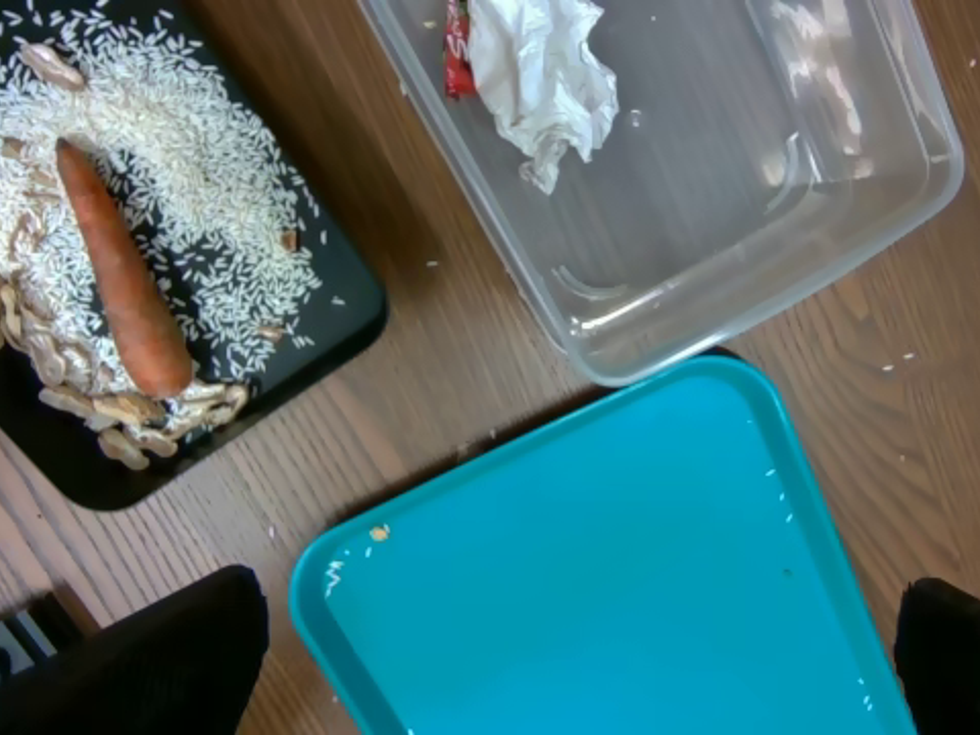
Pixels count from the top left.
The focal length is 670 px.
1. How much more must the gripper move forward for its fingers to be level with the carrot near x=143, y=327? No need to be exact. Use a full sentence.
Moving straight along its axis, the tool tip reaches the level of the carrot near x=143, y=327 after 22 centimetres.
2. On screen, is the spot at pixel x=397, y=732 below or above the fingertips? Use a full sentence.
In the image, the spot at pixel x=397, y=732 is below the fingertips.
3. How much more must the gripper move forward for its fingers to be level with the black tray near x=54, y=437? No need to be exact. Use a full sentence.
Moving straight along its axis, the tool tip reaches the level of the black tray near x=54, y=437 after 21 centimetres.
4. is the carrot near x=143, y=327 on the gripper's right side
no
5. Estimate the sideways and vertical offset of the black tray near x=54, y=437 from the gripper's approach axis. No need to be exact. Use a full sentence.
To line the gripper up with the black tray near x=54, y=437 in its own frame, it should move 27 centimetres to the left and 10 centimetres down.
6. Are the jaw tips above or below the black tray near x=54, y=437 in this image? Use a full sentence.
The jaw tips appear below the black tray near x=54, y=437 in the image.
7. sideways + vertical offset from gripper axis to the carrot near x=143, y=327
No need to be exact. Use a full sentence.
Aligning the claw with the carrot near x=143, y=327 in the tool frame takes 21 centimetres to the left and 5 centimetres down.
